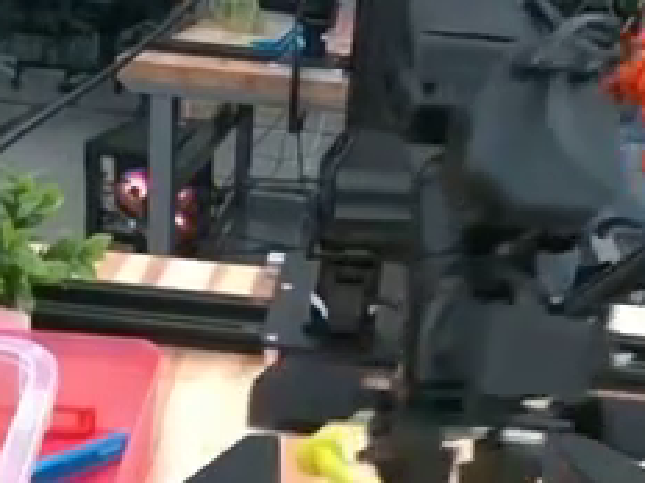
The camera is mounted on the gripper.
**Question:** Roughly how far is the spot at pixel (9, 367) from the spot at pixel (237, 373) in the actual scene?
**Answer:** Around 0.282 meters, point to point.

**Question:** Is the spot at pixel (593, 464) less than 0.04 meters away from where the picture was taken? Answer yes or no.
**Answer:** no

**Question:** What's the z-distance of the spot at pixel (237, 373) from the camera?
**Answer:** Approximately 0.660 meters.

